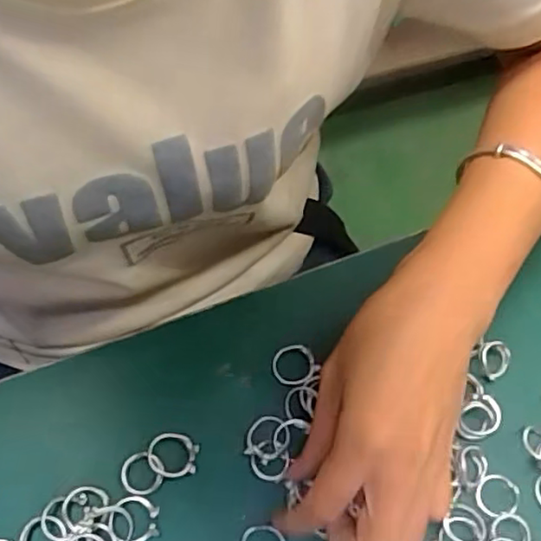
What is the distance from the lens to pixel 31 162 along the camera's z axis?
23.1 centimetres

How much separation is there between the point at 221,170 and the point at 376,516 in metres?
0.159

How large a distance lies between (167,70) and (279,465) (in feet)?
0.638

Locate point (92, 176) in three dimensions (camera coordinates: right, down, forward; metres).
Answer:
(-0.071, -0.037, 0.243)

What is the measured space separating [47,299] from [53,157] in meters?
0.142

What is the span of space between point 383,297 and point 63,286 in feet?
0.541

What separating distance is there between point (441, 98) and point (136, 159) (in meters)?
1.133

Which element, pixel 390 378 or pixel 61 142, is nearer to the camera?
pixel 61 142

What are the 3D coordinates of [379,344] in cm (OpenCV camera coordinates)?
(4.8, 3.3, 26.7)

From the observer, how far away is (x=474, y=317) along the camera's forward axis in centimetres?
28.3

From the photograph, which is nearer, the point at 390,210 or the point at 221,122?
the point at 221,122

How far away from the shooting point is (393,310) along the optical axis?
10.79 inches

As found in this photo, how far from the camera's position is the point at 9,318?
393 millimetres

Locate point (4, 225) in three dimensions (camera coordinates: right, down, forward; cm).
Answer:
(-10.7, -1.8, 24.7)

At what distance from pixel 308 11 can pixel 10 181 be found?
13.2cm

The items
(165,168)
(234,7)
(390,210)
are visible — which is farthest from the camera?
(390,210)

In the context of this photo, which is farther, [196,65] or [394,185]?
[394,185]

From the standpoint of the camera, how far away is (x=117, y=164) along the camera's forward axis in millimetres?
244

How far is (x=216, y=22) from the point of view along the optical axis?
228 mm

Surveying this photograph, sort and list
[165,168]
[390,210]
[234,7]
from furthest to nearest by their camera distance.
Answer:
[390,210], [165,168], [234,7]

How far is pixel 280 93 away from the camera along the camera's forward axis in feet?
0.819

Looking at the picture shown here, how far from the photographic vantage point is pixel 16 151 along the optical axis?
22.7 centimetres

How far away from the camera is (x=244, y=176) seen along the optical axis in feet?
0.887
